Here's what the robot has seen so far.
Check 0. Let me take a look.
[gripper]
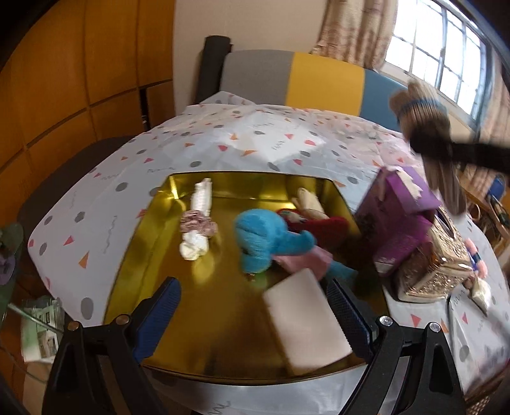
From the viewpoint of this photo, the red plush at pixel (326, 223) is twenty-two centimetres away.
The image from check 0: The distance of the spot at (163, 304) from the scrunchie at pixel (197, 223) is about fifteen centimetres.
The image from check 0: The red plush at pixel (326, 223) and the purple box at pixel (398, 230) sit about nine centimetres from each other.
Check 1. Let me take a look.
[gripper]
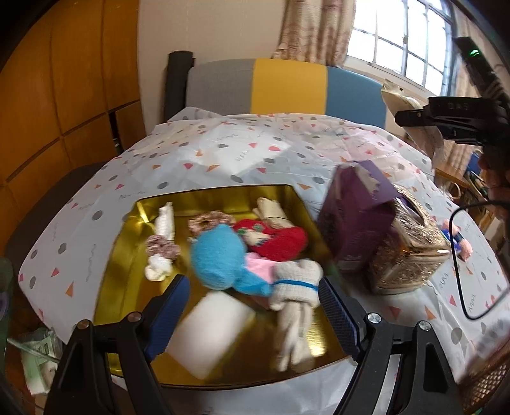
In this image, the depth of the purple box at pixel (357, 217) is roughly nineteen centimetres.
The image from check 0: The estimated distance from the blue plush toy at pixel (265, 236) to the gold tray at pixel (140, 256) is sixteen centimetres.
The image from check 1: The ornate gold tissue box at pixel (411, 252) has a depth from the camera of eighteen centimetres.
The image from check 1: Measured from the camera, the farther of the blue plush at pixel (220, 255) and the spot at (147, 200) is the spot at (147, 200).
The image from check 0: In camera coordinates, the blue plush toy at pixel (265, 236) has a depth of nineteen centimetres.
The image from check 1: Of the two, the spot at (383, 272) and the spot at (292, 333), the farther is the spot at (383, 272).
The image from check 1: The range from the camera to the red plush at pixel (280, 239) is twenty-four centimetres.
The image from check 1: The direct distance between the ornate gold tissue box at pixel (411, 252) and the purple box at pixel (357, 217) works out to nine centimetres.
